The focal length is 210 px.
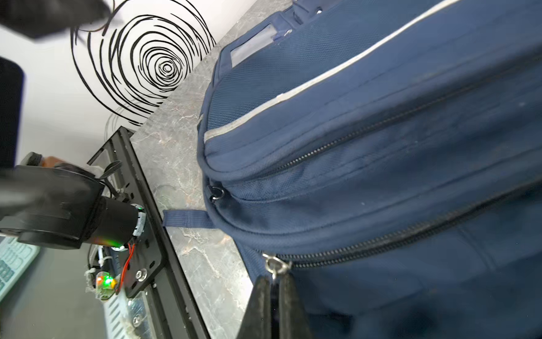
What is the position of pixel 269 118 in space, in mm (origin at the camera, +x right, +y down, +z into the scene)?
(-1, -28, 117)

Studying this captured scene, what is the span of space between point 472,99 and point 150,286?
0.371 metres

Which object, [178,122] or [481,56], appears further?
[178,122]

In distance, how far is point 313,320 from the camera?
0.357 feet

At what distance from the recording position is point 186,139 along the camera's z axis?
39.9 centimetres

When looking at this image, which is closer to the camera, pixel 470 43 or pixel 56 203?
pixel 470 43

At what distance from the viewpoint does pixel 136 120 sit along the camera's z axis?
0.554m

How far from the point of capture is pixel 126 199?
1.235 ft

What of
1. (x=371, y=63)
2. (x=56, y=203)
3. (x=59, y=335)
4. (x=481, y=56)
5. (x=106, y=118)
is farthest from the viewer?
(x=106, y=118)

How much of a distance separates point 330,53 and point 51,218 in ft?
1.048

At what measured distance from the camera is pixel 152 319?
266mm

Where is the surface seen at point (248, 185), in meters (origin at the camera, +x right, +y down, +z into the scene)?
(-0.012, 0.008, 0.110)

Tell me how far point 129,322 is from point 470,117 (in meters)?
0.391

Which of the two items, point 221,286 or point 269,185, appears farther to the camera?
point 221,286

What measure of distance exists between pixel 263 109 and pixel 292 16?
26.5 centimetres

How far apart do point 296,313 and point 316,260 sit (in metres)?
0.026

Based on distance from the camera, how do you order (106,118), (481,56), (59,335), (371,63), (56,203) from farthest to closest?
(106,118)
(59,335)
(56,203)
(371,63)
(481,56)

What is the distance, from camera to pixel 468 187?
78mm

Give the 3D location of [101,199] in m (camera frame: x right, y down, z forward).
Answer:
(-0.234, 0.039, 0.286)

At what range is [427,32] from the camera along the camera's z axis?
9.1cm

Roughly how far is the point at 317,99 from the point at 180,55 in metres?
0.563

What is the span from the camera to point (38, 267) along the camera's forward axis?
1.404 ft

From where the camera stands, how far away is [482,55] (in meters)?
0.077
